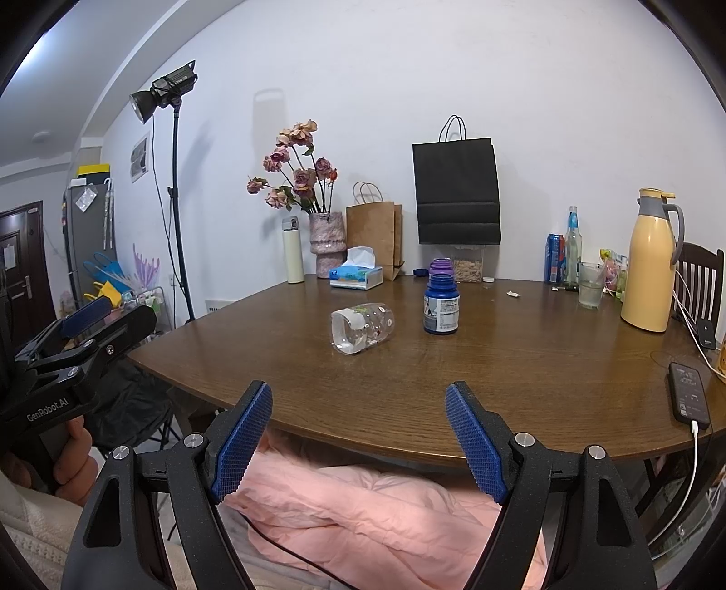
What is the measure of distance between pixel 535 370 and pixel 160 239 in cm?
208.8

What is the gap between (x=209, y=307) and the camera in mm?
1492

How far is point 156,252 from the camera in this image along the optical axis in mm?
1593

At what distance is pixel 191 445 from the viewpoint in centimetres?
6.8

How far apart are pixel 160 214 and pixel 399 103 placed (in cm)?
164.1

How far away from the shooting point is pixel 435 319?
18.12 inches

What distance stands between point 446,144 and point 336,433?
80.6 centimetres

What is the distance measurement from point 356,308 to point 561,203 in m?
0.81

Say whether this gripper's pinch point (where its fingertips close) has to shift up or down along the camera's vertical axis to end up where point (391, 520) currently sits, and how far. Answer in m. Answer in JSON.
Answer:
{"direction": "down", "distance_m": 0.159}

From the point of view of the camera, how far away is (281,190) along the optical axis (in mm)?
923

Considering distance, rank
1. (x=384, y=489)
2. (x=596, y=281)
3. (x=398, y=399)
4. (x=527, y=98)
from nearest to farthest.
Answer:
(x=384, y=489) → (x=398, y=399) → (x=596, y=281) → (x=527, y=98)

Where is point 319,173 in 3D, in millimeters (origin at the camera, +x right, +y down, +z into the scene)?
(-126, -431, 819)

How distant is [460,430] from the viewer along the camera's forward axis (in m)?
0.10

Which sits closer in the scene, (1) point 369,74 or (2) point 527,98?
(2) point 527,98

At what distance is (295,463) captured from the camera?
1.202 ft

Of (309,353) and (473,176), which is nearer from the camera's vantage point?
(309,353)

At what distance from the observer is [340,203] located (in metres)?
1.01

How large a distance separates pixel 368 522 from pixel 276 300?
650 mm

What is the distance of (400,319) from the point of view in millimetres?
556

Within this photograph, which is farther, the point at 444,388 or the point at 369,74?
the point at 369,74

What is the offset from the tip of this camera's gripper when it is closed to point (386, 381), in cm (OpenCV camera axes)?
(3.5, 5.8, 21.8)

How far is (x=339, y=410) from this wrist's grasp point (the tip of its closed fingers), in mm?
185

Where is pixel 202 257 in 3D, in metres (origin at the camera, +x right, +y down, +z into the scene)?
(-0.893, -0.284, 1.394)

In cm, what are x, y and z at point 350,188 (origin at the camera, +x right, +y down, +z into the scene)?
(-2.9, -44.5, 97.4)

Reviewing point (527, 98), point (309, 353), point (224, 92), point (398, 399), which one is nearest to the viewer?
point (398, 399)

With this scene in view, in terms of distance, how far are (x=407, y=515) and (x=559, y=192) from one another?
98.7 cm

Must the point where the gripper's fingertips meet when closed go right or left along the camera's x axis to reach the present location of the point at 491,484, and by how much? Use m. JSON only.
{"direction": "right", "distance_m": 0.039}
